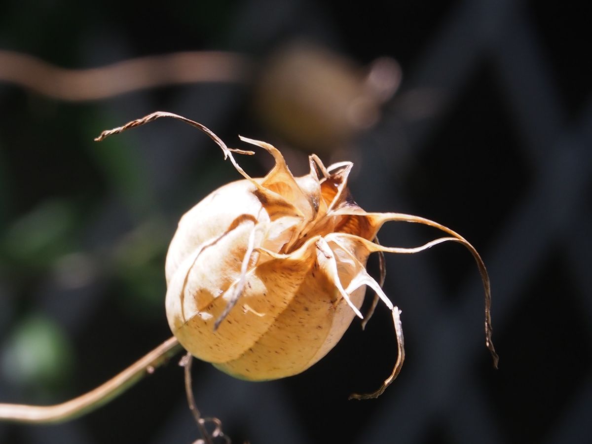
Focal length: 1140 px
The nigella seed pod at (279,269) is approximately 1.1 inches in width.
